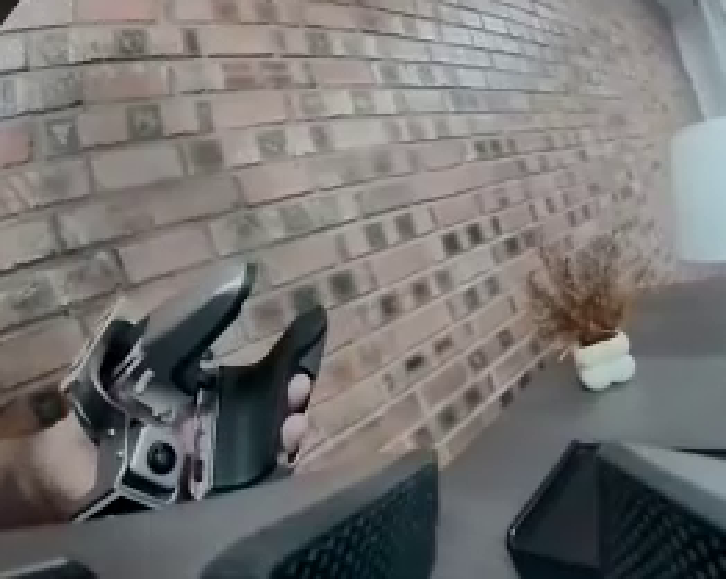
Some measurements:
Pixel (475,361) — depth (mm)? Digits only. 843
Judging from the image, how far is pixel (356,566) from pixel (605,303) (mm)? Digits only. 600
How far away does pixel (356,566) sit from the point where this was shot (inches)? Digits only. 3.4
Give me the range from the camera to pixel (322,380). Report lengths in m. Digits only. 0.675
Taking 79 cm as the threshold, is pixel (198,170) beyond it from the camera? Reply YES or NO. NO
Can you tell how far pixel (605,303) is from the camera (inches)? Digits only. 22.1
